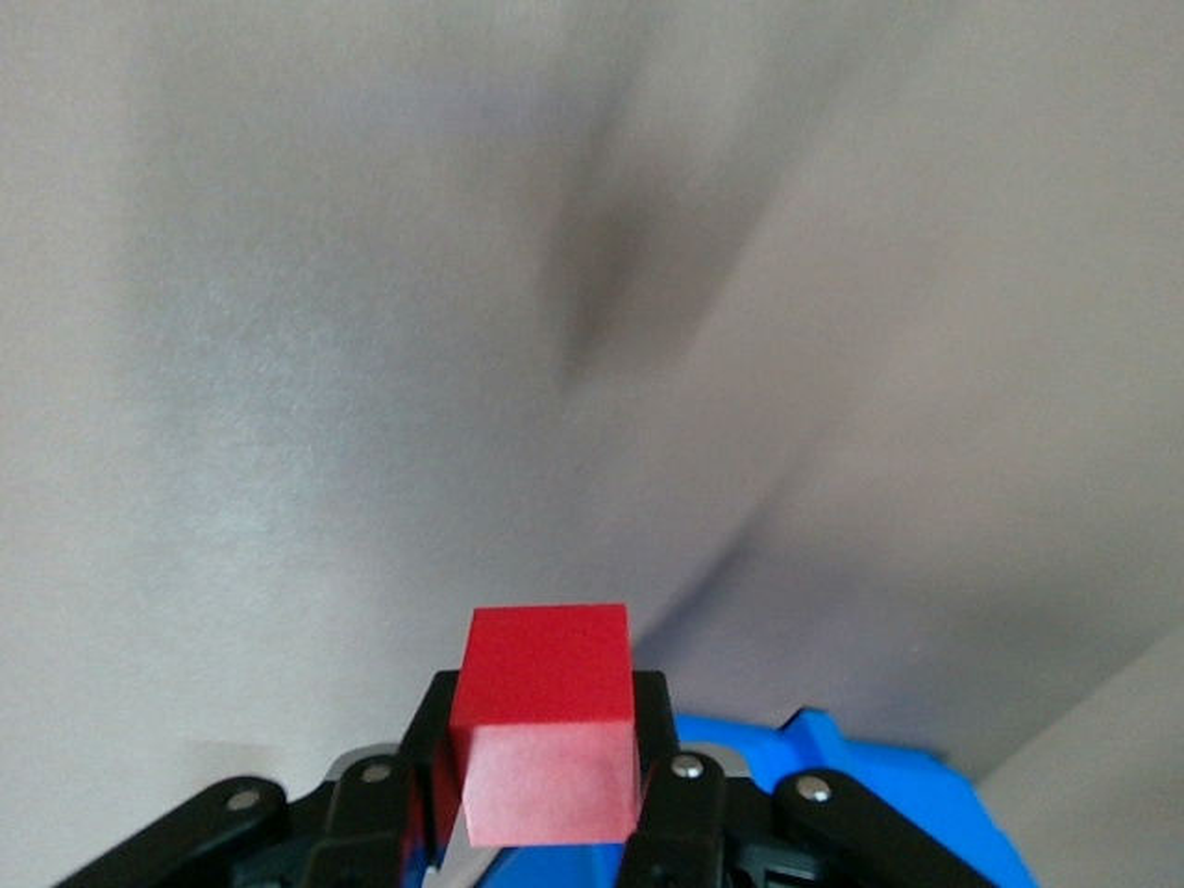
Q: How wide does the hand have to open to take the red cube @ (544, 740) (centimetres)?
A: 3.3 centimetres
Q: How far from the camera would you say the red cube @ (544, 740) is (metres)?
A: 0.131 metres
